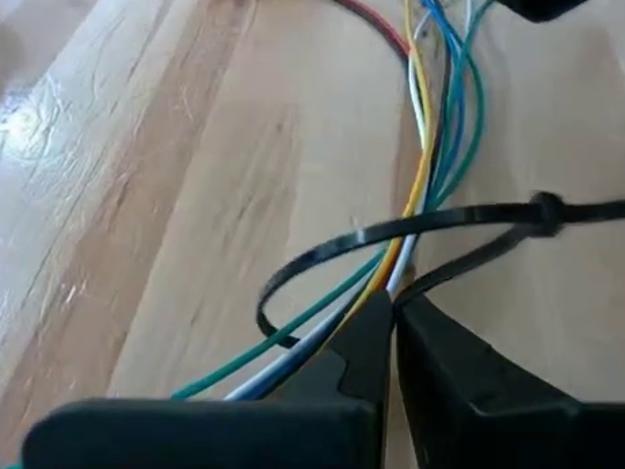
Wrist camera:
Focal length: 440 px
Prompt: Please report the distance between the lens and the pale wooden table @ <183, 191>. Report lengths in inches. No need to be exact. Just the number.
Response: 7

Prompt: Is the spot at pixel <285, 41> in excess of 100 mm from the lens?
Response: Yep

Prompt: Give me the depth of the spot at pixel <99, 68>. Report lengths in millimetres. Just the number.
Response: 217

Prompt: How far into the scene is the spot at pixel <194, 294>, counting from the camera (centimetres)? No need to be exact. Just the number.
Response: 15

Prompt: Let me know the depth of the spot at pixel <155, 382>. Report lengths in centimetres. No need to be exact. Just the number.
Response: 13

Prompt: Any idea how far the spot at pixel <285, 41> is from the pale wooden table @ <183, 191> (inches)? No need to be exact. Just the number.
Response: 4

